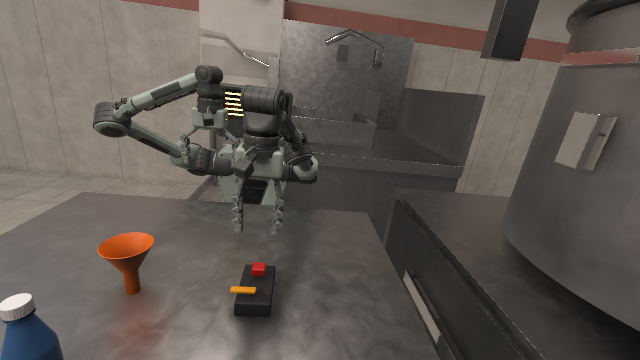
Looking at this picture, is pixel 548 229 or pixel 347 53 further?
pixel 347 53

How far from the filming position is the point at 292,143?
2.218 feet

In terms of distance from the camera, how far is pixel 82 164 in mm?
3173

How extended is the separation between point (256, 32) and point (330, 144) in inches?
57.06

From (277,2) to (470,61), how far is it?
214.9 cm

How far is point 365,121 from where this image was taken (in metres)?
2.162

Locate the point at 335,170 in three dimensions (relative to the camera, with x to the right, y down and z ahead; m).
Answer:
(0.100, -0.061, 1.784)

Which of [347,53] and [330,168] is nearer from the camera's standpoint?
[330,168]

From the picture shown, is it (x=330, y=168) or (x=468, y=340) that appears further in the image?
(x=330, y=168)

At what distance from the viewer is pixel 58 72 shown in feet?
9.313

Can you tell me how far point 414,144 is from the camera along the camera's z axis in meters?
2.384

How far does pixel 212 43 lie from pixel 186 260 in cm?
252.7

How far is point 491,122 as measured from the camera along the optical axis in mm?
3337

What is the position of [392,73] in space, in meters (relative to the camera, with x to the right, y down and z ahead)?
(0.742, -1.089, 2.842)

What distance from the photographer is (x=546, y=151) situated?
2.753 feet

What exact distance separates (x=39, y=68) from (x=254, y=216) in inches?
136.43

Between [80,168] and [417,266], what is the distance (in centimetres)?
378.5

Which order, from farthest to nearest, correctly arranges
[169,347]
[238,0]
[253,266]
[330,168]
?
[238,0]
[330,168]
[253,266]
[169,347]

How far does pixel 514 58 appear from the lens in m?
1.016

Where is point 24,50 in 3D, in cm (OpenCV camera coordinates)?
(-292.7, -128.3, 275.2)

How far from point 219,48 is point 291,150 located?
2.345 meters

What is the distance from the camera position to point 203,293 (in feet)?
1.925

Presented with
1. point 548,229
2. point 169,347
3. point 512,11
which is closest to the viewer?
point 169,347
